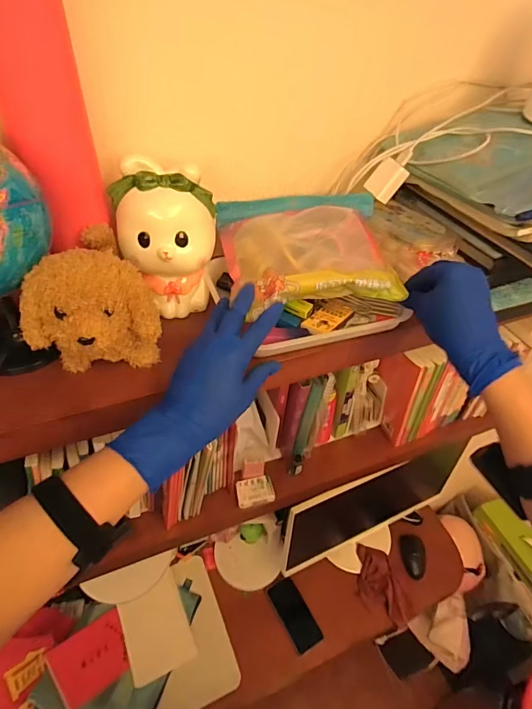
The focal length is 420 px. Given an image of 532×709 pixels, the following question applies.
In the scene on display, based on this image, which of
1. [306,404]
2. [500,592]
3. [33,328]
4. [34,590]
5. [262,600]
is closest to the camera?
[34,590]

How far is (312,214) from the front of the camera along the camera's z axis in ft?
1.64

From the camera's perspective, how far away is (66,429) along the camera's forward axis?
1.348 feet

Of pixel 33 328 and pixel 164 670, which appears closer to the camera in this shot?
pixel 33 328

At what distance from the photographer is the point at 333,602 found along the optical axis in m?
1.03

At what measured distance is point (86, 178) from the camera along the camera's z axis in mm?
416

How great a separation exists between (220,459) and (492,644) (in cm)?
134.6

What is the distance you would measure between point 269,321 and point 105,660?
90.6 cm

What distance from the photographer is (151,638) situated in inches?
37.16

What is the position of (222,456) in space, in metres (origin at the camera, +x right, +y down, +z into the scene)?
(-0.068, 0.161, 0.658)

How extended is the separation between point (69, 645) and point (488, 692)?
52.19 inches

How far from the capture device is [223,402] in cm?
37.4

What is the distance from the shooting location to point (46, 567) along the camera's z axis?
0.959 feet

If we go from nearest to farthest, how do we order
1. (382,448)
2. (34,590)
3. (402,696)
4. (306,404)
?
(34,590) → (306,404) → (382,448) → (402,696)

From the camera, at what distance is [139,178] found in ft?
1.37

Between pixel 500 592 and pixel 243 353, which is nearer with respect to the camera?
pixel 243 353

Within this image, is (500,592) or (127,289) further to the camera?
(500,592)

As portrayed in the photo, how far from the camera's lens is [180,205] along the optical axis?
428mm

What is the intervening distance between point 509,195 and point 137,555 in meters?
0.70

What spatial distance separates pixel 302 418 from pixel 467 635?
3.523ft

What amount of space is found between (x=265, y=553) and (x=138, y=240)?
93.3 centimetres

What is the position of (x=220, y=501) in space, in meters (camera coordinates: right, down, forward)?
(-0.077, 0.249, 0.700)

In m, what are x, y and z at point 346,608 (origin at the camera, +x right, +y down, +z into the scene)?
(0.198, 0.626, 1.022)
